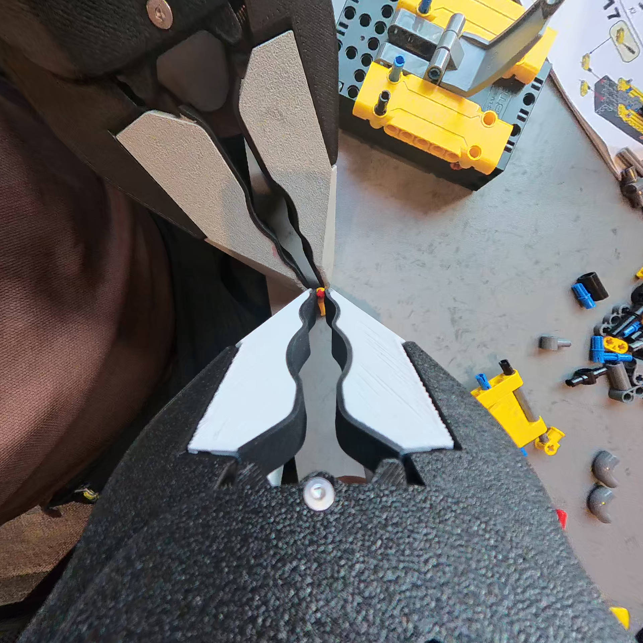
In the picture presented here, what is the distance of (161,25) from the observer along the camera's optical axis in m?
0.071

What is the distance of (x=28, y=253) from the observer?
0.450 feet

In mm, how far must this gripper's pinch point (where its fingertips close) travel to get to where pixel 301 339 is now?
55

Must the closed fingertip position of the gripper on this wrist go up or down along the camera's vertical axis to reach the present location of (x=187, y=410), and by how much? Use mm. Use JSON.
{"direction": "down", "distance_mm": 38}

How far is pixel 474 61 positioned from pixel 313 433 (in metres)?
0.205

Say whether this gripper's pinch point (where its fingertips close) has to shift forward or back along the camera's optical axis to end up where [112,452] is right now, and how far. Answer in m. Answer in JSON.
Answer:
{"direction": "forward", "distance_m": 0.091}

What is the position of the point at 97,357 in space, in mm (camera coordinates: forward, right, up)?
(163, -136, -22)

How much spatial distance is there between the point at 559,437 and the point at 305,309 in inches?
6.81

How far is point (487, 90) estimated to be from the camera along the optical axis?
13.2 centimetres

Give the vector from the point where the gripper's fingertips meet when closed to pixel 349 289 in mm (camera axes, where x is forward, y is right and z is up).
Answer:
(9, 17, 5)

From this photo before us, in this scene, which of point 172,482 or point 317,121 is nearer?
point 172,482

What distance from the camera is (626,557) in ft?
0.567

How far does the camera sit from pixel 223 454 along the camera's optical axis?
63 millimetres

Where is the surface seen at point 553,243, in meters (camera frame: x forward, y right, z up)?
(0.162, 0.139, 0.047)

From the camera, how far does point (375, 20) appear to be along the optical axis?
0.426 feet

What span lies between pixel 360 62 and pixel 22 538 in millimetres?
1445

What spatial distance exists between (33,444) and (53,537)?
1.175m

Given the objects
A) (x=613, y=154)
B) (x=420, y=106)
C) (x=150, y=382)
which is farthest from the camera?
(x=150, y=382)

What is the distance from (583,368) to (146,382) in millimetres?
303

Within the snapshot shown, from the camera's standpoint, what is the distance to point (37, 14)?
0.212 feet

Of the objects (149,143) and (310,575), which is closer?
(310,575)

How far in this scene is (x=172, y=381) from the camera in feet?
0.804

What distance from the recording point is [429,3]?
119 millimetres

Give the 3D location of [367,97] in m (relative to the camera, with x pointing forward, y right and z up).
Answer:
(0.124, 0.021, 0.103)

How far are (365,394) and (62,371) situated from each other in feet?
0.557

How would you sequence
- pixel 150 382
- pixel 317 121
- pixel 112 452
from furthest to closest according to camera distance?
pixel 112 452 → pixel 150 382 → pixel 317 121

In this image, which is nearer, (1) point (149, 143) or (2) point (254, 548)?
(2) point (254, 548)
